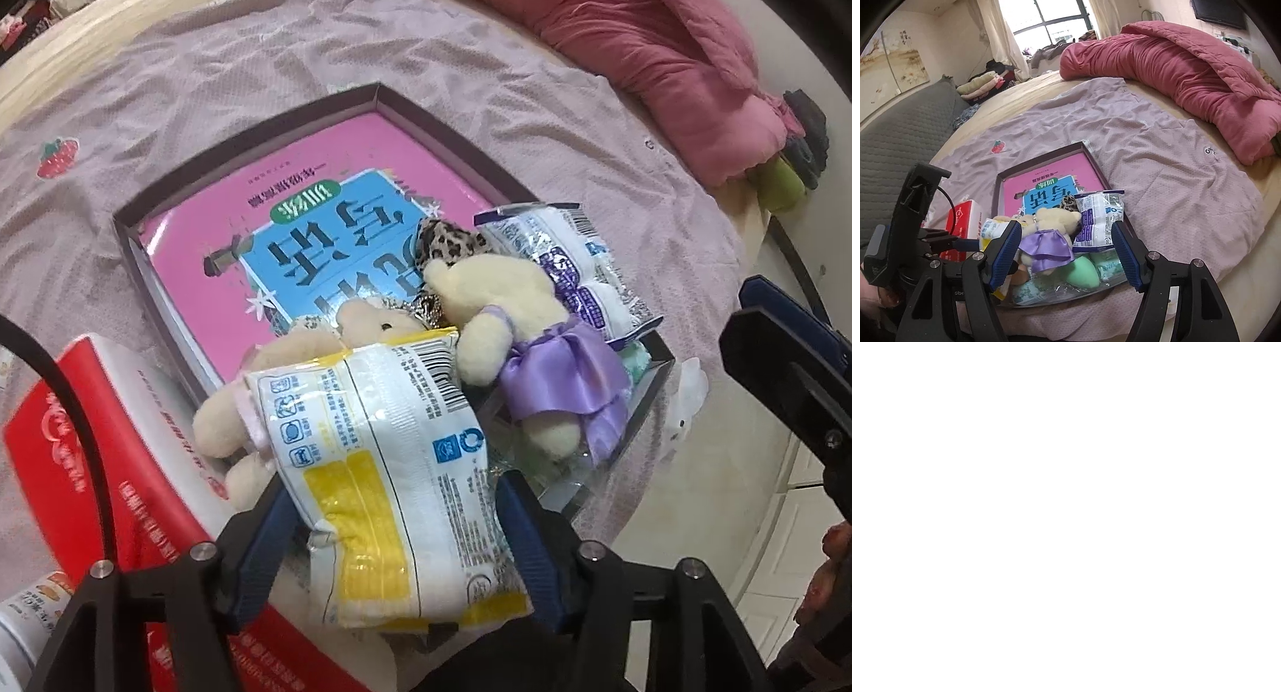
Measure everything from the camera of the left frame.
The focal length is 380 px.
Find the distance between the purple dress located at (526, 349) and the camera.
12.5 cm
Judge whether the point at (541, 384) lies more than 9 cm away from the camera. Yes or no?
Yes
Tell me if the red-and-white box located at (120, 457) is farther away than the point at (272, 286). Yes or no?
No
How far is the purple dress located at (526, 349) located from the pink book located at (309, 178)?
19.5 cm
